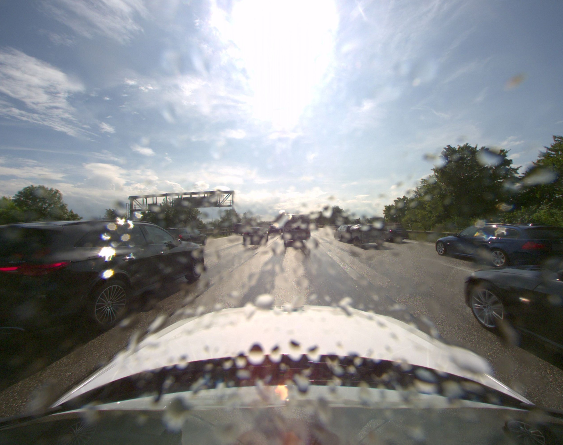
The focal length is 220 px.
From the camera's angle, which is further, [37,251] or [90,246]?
[90,246]

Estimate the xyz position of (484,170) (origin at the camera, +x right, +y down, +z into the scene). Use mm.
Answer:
(17807, -4485, 18924)

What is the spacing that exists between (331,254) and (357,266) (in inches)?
119

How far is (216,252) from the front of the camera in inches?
494

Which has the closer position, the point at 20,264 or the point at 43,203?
the point at 20,264

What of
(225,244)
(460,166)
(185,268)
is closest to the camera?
(185,268)

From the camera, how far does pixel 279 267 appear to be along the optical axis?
7516mm

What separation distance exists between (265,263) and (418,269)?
5.21 metres

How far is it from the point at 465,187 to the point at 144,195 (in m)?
48.0

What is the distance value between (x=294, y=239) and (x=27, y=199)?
39.5 metres

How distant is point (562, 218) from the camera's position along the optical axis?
494 inches

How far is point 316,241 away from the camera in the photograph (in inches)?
738

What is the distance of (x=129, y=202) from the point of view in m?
41.5

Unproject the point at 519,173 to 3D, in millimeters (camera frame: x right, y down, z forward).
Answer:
(20167, -4117, 18225)

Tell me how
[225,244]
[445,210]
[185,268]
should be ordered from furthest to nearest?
1. [445,210]
2. [225,244]
3. [185,268]

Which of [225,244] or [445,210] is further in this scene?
[445,210]

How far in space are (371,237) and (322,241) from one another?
19.9ft

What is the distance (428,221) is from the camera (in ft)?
75.3

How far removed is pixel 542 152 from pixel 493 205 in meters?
4.54

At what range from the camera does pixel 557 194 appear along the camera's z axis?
13.0 m

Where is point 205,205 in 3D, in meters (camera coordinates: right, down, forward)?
(-14.29, -3.17, 40.44)

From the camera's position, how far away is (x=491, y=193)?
17.2 metres

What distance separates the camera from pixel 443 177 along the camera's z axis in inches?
809
